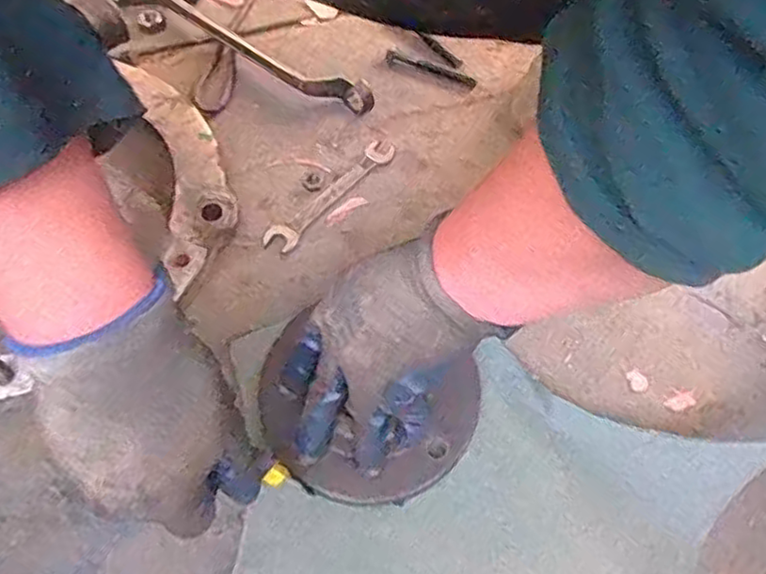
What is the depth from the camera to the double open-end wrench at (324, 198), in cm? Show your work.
Opposite edges: (266, 248), (388, 139)
Actual span across the line of sight ≈ 14.4 cm
Apparent span = sqrt((388 - 266)^2 + (248 - 139)^2) = 164 px
Focal length ≈ 680 px
Distance from the camera = focal length * actual span / apparent span = 680 * 14.4 / 164 = 59.7 cm
